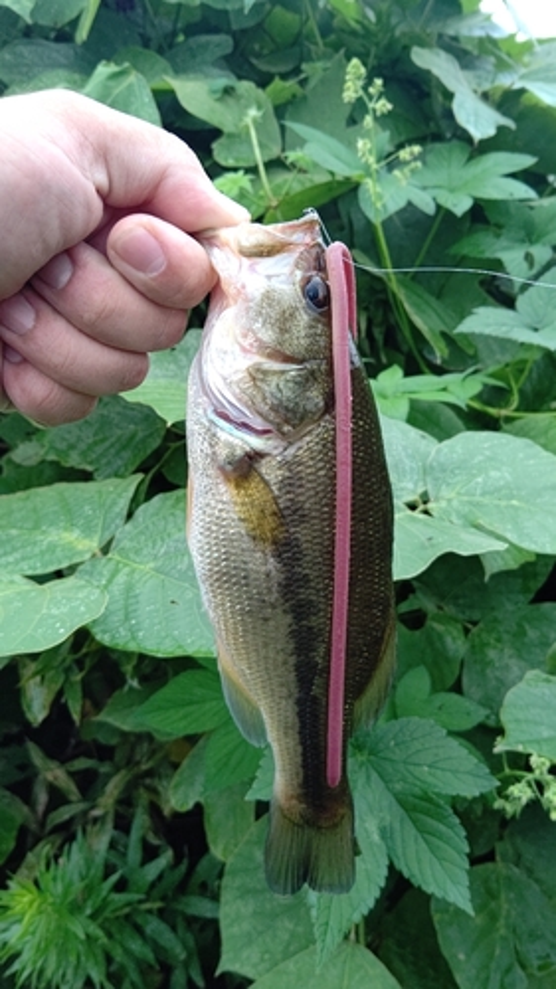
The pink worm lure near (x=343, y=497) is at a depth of 38 cm.
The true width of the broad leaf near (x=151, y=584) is 7 cm.
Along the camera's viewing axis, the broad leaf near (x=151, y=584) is 52 cm out.
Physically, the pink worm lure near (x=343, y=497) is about 18 cm in length.
